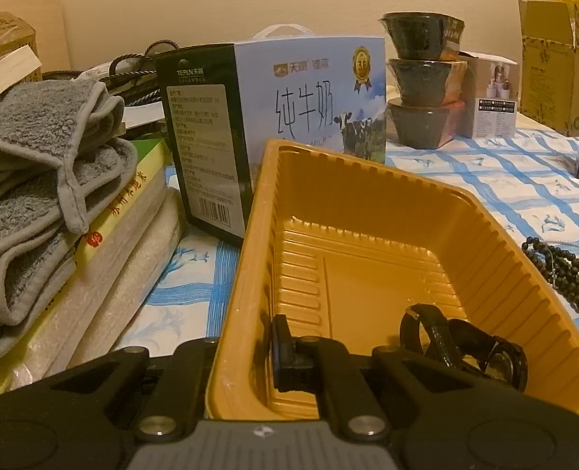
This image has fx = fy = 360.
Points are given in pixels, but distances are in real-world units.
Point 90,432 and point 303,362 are 6.3 cm apart.
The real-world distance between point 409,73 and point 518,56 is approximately 104.5 cm.
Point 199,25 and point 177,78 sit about 95.2 cm from each other.
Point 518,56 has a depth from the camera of 113.5 cm.
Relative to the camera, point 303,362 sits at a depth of 9.9 cm.
